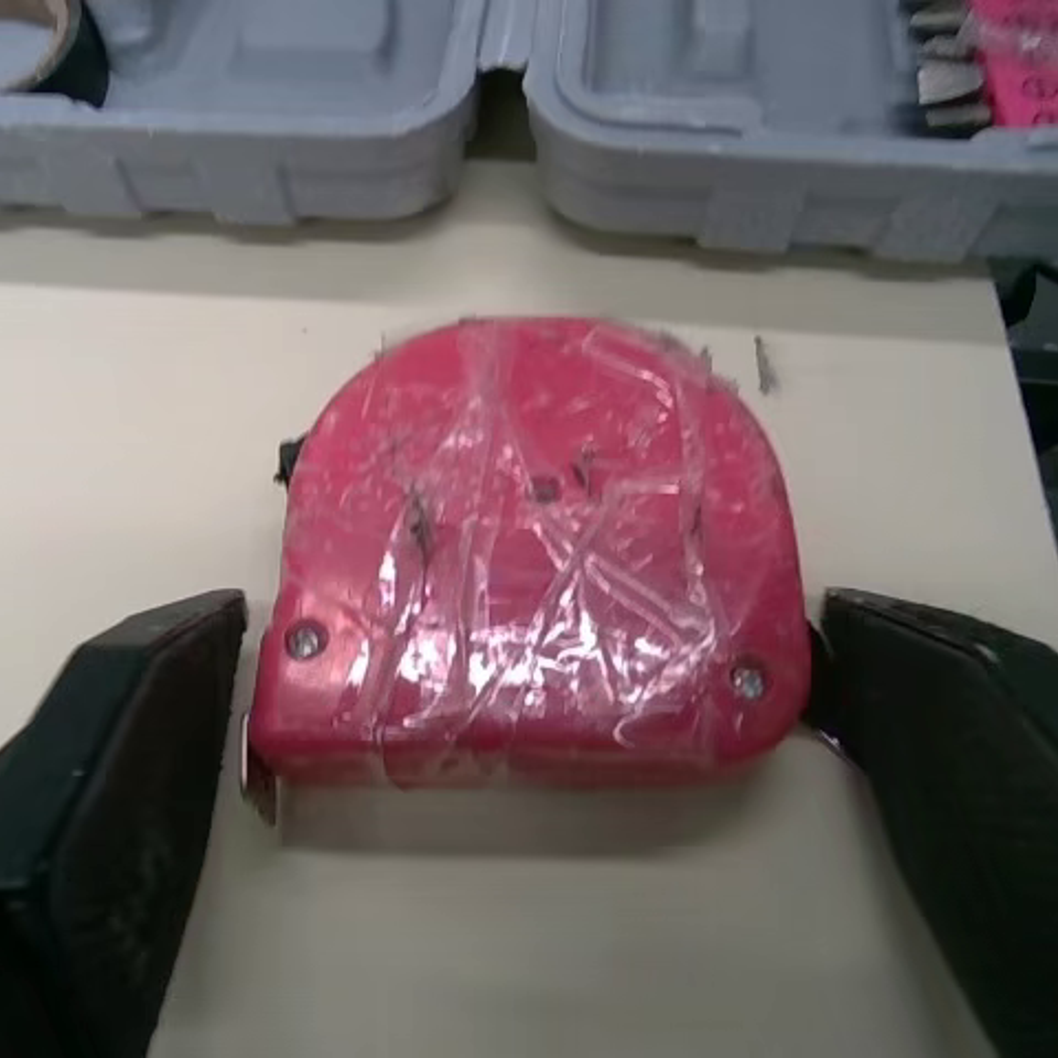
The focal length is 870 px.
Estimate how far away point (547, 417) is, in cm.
9.7
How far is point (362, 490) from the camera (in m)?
0.09
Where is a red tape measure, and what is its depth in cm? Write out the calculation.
Pixel: (525, 552)
Endpoints: (283, 553), (797, 548)
Span in pixels = sqrt((797 - 283)^2 + (553 - 548)^2) = 514 px
Actual span: about 5.3 cm
Depth = focal length * actual span / span in pixels = 870 * 5.3 / 514 = 9.0 cm
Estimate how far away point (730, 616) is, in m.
0.09
